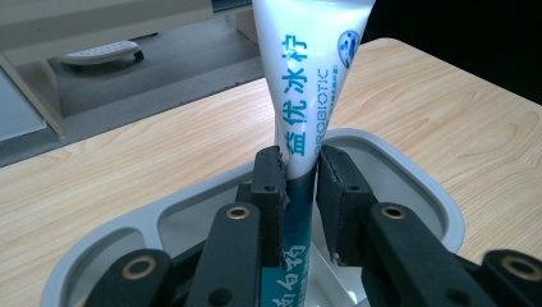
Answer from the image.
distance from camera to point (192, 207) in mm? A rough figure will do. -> 122 mm
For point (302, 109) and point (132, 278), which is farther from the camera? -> point (302, 109)
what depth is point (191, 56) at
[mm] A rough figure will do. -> 1691 mm
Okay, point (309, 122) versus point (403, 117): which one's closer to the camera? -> point (309, 122)
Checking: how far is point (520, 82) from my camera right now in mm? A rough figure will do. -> 898 mm
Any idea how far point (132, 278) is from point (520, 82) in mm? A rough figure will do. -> 1224 mm
